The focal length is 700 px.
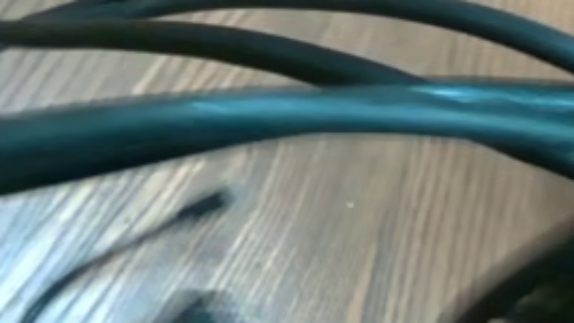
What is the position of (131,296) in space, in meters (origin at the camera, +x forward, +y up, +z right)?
(0.367, -0.065, -0.074)

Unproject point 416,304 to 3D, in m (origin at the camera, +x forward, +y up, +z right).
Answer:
(0.408, -0.083, 0.076)

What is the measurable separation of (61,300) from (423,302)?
0.192 m

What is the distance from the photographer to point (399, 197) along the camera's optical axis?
431 mm

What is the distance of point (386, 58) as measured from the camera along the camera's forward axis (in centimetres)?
46.9

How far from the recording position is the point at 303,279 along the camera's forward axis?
39.4 cm

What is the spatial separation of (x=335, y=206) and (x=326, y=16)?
0.134 meters

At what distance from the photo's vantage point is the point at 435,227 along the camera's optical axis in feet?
1.412

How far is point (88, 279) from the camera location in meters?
0.364

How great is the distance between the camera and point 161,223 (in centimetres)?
38.4

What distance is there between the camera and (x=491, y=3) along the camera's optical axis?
0.519 m

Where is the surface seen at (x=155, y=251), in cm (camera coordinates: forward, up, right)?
(37.8, -4.5, -6.5)

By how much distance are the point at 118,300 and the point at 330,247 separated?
0.376 ft

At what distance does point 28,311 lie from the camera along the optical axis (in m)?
0.352

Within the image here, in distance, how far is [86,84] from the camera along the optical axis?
40.1cm
